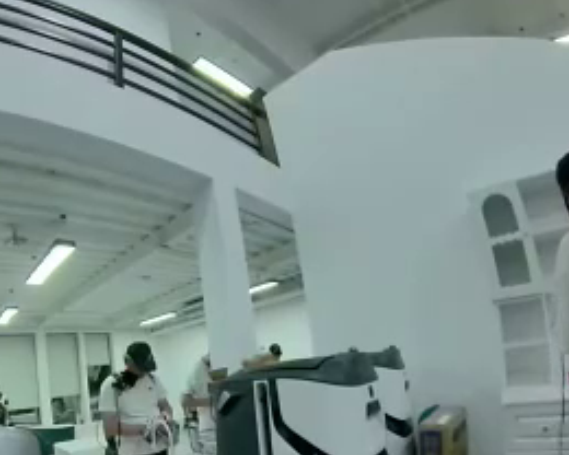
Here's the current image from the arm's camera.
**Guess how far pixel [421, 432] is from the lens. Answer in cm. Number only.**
143.6

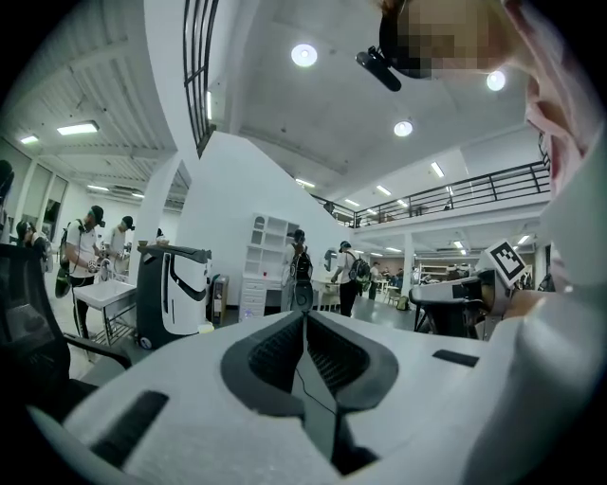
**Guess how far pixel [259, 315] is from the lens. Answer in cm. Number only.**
209.7

